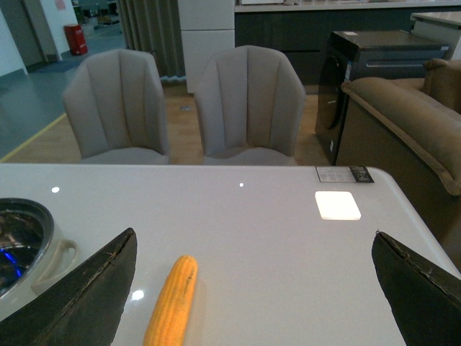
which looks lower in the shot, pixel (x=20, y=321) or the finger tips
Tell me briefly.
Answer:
In the shot, pixel (x=20, y=321) appears lower than the finger tips.
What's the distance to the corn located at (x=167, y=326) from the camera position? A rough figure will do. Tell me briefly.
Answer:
Approximately 36 centimetres.
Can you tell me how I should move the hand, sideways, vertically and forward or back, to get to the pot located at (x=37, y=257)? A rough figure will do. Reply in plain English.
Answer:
Looks like 25 centimetres to the left, 20 centimetres down and 18 centimetres forward.
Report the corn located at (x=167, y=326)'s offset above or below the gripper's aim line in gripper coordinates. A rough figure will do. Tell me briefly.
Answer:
Go 27 centimetres down.
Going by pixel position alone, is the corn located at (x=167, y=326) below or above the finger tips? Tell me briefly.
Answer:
The corn located at (x=167, y=326) appears below the finger tips in the photo.
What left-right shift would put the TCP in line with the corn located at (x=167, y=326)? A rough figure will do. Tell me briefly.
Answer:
Around 9 centimetres to the left.
